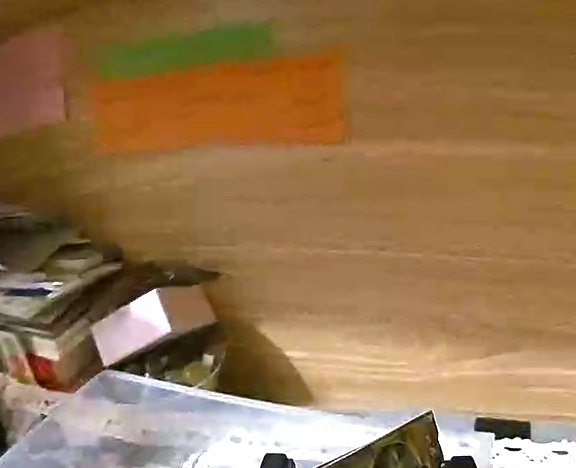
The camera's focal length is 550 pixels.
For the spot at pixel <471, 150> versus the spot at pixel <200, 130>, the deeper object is the spot at pixel <200, 130>.
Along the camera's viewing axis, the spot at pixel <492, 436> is 0.33 m out.
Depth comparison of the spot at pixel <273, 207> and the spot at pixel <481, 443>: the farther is the spot at pixel <273, 207>.
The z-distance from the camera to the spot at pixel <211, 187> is 0.42 m.
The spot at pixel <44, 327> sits 0.38 m from the camera.
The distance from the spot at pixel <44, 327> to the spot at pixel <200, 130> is 0.19 m.
